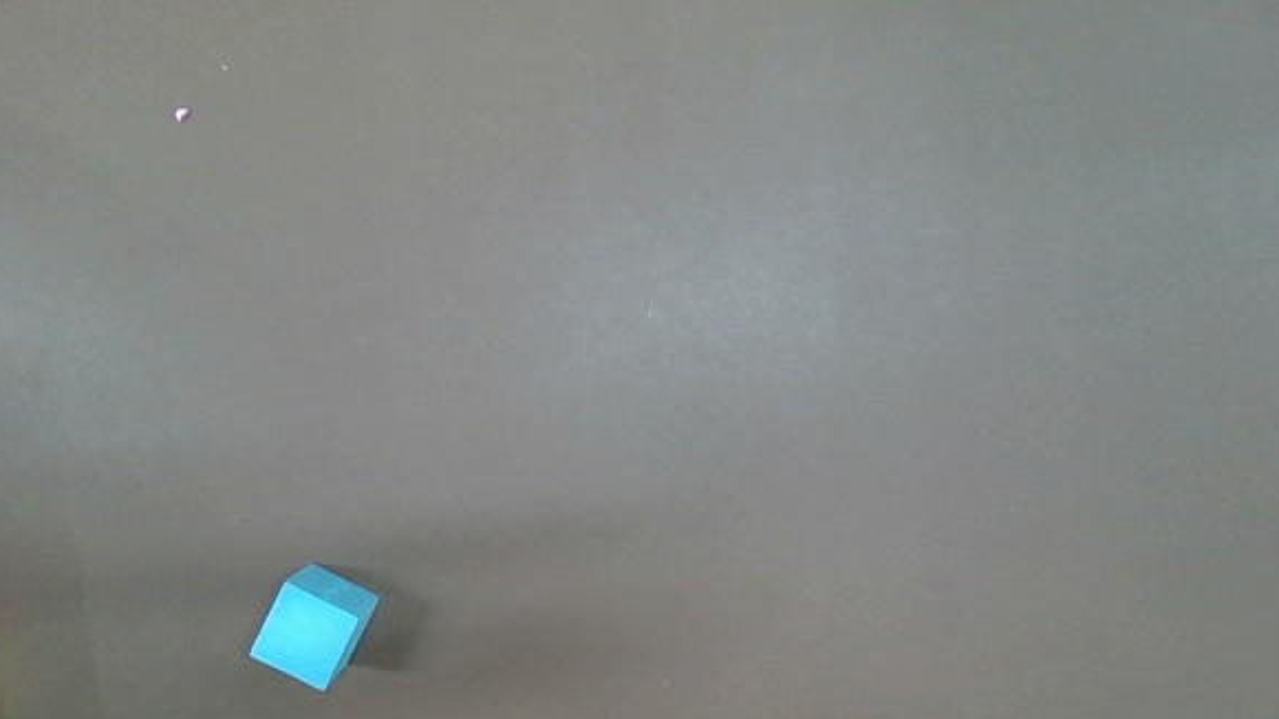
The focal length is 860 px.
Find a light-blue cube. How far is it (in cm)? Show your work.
Pixel: (312, 629)
Edges: (290, 674), (339, 577)
Span in the image = √((339 − 290)² + (674 − 577)²) = 109 px
Physical span ≈ 7.5 cm
Depth = focal length × physical span / span in the image = 860 × 7.5 / 109 = 59.2 cm
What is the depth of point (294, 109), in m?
0.61
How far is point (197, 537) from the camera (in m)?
0.65
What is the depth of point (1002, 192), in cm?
62.5
